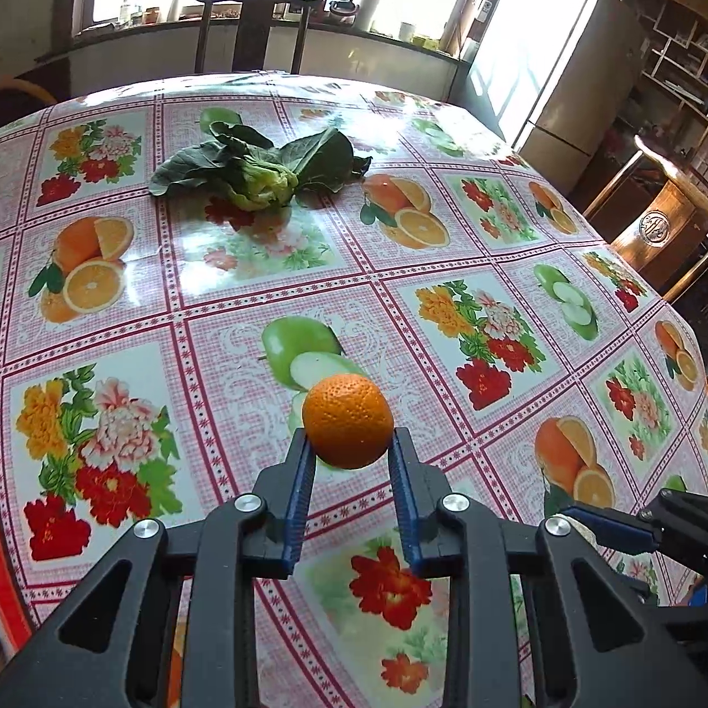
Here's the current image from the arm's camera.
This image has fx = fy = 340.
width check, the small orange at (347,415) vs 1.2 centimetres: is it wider yep
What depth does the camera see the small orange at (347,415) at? 10.5 centimetres
